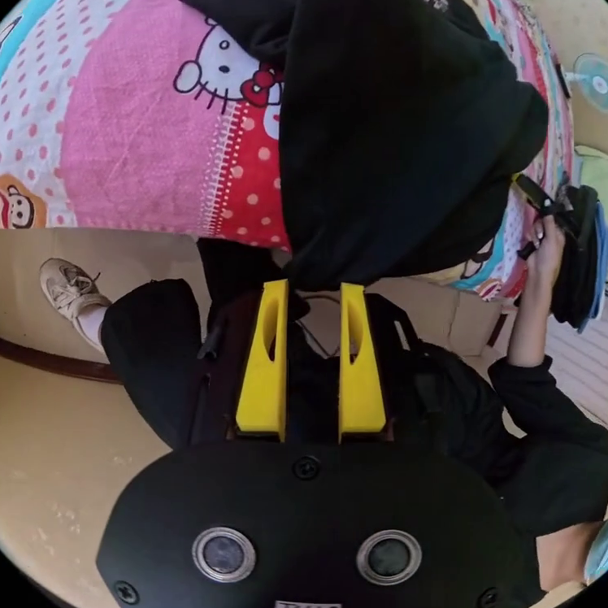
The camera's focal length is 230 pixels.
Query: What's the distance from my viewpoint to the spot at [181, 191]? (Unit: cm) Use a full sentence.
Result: From the viewpoint of this photo, the spot at [181, 191] is 12.7 centimeters away.
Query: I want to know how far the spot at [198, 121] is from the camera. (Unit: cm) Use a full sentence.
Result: Relative to the camera, the spot at [198, 121] sits at a depth of 10.2 centimeters.
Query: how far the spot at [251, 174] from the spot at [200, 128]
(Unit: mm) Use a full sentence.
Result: From the spot at [251, 174] to the spot at [200, 128] it is 45 millimeters.
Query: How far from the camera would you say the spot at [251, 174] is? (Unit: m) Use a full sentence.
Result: Looking through the camera, the spot at [251, 174] is about 0.132 meters away.
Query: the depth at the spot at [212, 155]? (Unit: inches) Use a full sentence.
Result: The distance between the lens and the spot at [212, 155] is 4.6 inches.
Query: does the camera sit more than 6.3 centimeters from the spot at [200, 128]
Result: Yep.
